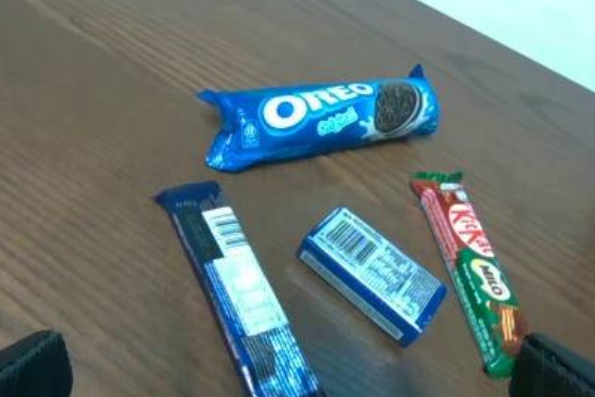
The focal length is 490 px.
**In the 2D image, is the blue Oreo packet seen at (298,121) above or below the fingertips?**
In the 2D image, the blue Oreo packet seen at (298,121) is above the fingertips.

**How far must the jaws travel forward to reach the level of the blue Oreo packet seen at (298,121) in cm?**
About 21.7 cm, forward only.

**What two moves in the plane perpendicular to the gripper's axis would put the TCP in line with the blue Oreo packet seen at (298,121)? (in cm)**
Shift 0.7 cm right and 2.2 cm down.

